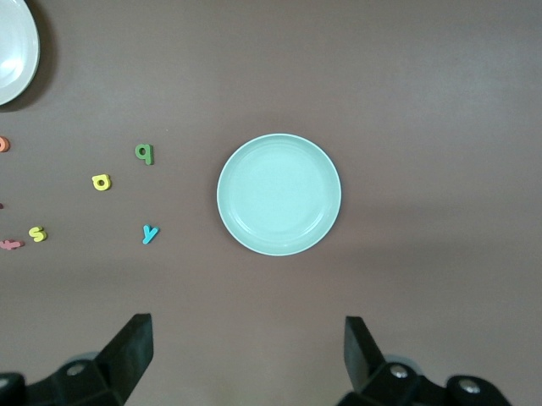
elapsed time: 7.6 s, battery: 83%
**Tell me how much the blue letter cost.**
Can't tell its price from a photo.

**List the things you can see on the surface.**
Two plates and several colourful letters.

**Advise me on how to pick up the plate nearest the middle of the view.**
Grip it gently by the rim and keep it level as you lift.

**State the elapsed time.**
The elapsed time is 7.6 s.

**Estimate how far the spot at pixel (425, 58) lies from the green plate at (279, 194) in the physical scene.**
The distance separating the green plate at (279, 194) and the spot at pixel (425, 58) is roughly 12.4 inches.

